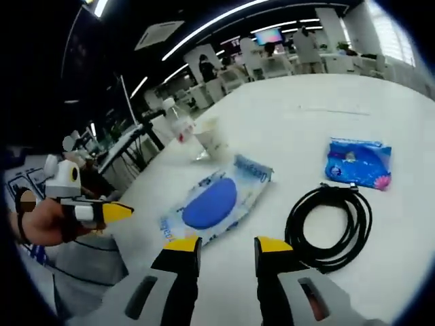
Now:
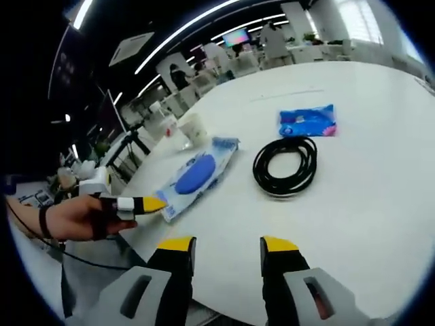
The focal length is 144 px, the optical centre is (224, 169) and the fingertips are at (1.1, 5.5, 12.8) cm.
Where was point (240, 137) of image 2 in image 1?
[274, 165]
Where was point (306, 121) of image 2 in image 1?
[358, 161]
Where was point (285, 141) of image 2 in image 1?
[333, 192]
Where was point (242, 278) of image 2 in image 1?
out of view
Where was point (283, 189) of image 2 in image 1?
[321, 265]
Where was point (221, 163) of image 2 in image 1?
[246, 198]
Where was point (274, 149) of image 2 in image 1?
[316, 199]
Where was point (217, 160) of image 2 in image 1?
[239, 190]
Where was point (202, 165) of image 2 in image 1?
[220, 193]
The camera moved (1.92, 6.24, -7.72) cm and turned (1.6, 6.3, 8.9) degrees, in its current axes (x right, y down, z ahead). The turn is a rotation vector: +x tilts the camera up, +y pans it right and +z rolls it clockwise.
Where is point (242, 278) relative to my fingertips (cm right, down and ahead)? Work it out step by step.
Same point in image 1: out of view, so can't triangulate
Depth ≈ 13.9 cm
Right of the camera ≈ 2.2 cm
Down from the camera ≈ 13.4 cm
From the fingertips = (right, down, depth) - fingertips = (2.2, 13.4, 13.9) - (1.1, 5.5, 12.8) = (1.1, 7.9, 1.1) cm
Between the fingers? no
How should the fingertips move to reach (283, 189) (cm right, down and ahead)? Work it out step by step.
Same point in image 1: (321, 265)
Lens distortion: too large to triangulate
Depth ≈ 19.1 cm
Right of the camera ≈ 8.4 cm
Down from the camera ≈ 2.9 cm
From the fingertips = (right, down, depth) - fingertips = (8.4, 2.9, 19.1) - (1.1, 5.5, 12.8) = (7.3, -2.6, 6.3) cm
Between the fingers? no
